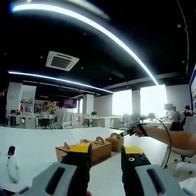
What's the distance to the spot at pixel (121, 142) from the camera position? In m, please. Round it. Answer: 0.5
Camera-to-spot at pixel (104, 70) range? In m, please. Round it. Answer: 3.5
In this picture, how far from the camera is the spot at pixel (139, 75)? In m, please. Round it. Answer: 3.7
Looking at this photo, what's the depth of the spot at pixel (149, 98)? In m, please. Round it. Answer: 4.1
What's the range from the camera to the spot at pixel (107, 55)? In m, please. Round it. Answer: 2.5
